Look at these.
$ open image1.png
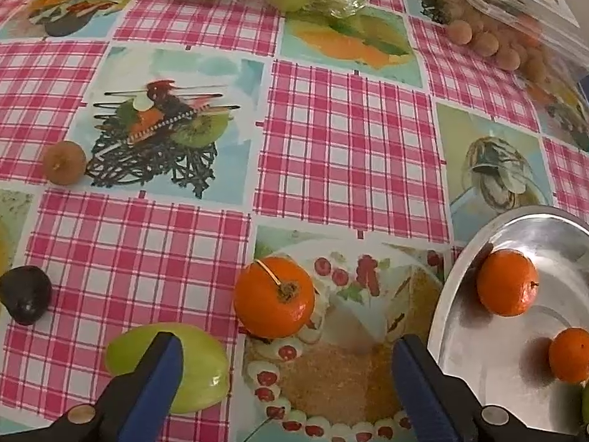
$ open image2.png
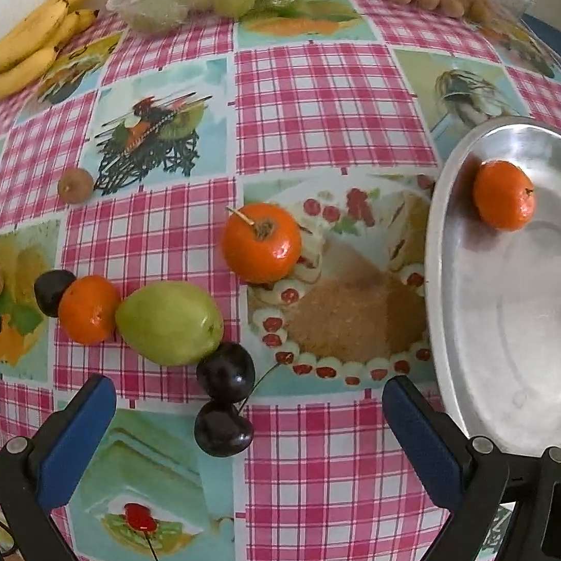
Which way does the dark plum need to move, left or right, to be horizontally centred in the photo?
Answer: Right.
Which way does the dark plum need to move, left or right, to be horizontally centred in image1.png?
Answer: Right.
